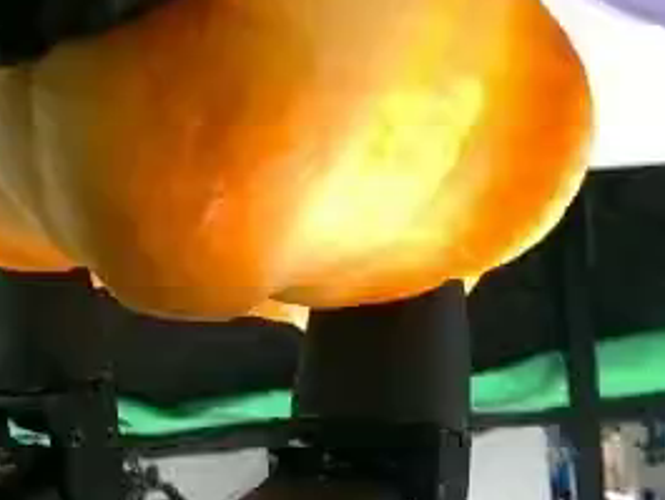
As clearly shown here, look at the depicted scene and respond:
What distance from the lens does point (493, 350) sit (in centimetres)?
79.5

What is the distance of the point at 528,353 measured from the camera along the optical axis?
794 mm

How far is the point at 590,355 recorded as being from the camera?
0.784 metres

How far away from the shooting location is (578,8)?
11.51 inches

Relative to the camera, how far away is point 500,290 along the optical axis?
79.7 centimetres

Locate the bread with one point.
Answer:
(299, 141)

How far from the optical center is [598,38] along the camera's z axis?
0.320 metres

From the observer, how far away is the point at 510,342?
0.795 metres
